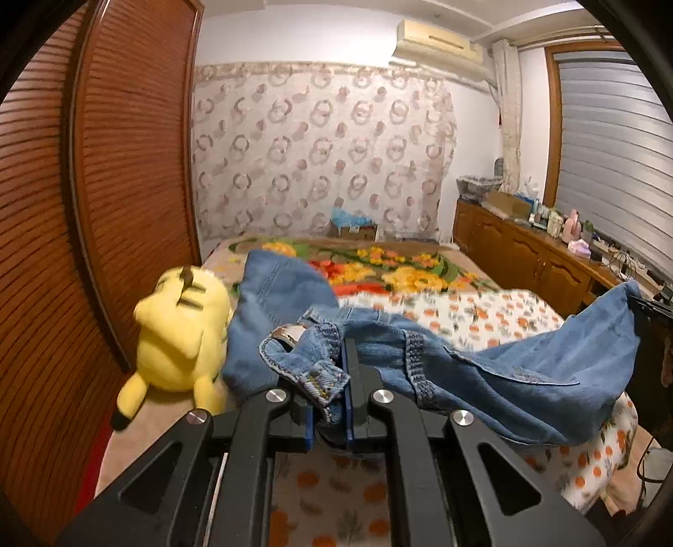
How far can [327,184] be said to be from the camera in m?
1.944

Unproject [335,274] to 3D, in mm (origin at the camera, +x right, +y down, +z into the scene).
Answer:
(21, -38, 1136)

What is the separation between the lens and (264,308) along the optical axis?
341mm

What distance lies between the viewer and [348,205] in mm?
2029

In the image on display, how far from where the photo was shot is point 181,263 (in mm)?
1004

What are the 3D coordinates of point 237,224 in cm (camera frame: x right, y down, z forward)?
(-76.2, -47.3, 201.0)

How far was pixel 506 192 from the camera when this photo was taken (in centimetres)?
171.0

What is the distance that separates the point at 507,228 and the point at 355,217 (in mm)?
1174

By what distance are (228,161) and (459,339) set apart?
6.607 feet

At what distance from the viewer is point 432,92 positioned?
1624 millimetres

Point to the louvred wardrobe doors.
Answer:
[105,189]

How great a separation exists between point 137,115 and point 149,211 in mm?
346

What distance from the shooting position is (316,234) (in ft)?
6.870

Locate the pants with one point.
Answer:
[526, 375]

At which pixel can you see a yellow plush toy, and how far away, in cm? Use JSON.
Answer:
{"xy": [181, 333], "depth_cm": 48.0}

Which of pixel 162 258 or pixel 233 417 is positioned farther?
pixel 162 258

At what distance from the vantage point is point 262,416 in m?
0.067

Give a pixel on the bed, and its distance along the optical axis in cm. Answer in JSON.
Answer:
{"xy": [449, 268], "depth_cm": 129.6}

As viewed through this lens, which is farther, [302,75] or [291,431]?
[302,75]

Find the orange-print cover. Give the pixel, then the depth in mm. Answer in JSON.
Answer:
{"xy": [484, 312], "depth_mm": 444}

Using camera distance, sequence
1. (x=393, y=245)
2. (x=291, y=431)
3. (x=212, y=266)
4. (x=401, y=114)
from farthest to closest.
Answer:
(x=401, y=114)
(x=393, y=245)
(x=212, y=266)
(x=291, y=431)

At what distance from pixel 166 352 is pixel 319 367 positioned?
511 millimetres
